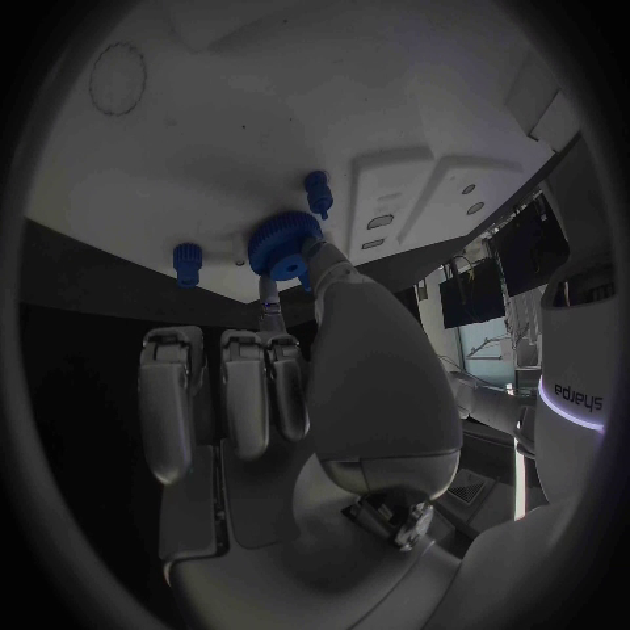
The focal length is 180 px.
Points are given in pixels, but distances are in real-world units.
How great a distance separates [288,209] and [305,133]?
0.048m

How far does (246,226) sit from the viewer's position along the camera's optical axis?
110 mm

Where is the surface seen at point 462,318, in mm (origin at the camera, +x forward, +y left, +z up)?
(1047, -1158, -24)

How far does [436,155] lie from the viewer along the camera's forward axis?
0.078 m

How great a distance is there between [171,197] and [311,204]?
75 millimetres

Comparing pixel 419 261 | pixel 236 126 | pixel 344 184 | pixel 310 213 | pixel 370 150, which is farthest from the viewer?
pixel 419 261

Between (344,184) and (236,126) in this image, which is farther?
(344,184)

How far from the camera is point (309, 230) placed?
0.118 meters

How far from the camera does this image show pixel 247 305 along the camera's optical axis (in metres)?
0.282

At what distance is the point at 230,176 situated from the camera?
71 mm

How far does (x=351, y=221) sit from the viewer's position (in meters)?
0.128

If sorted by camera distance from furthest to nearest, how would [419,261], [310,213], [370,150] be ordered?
[419,261]
[310,213]
[370,150]

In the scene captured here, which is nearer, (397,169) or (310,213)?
(397,169)

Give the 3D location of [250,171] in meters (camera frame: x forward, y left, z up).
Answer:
(0.073, 0.030, 0.056)

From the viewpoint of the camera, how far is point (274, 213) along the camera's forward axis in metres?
0.108

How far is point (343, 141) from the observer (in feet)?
0.227

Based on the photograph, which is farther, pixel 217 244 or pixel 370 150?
pixel 217 244

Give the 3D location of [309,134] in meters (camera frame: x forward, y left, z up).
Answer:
(0.063, 0.001, 0.064)

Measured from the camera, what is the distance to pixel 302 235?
0.120 metres

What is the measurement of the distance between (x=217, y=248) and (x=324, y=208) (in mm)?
86

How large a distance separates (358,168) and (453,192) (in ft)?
0.304

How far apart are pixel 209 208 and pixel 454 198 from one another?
0.187 m
